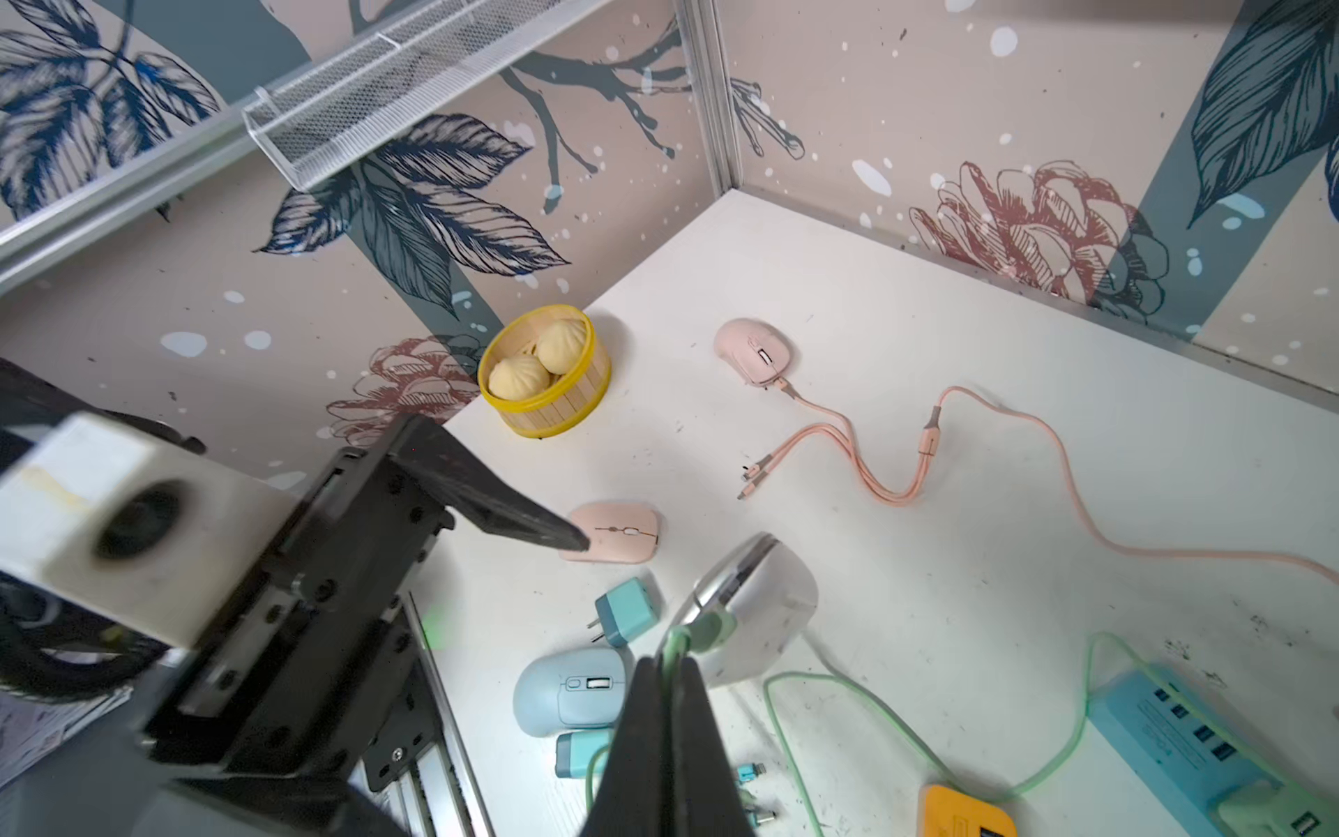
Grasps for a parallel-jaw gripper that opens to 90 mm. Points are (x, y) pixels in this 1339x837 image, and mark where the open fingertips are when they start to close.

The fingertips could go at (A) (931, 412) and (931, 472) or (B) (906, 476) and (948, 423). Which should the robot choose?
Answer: B

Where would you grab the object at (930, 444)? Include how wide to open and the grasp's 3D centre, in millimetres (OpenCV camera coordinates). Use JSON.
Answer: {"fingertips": [[902, 453], [943, 469]], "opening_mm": 35, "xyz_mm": [233, 40, 426]}

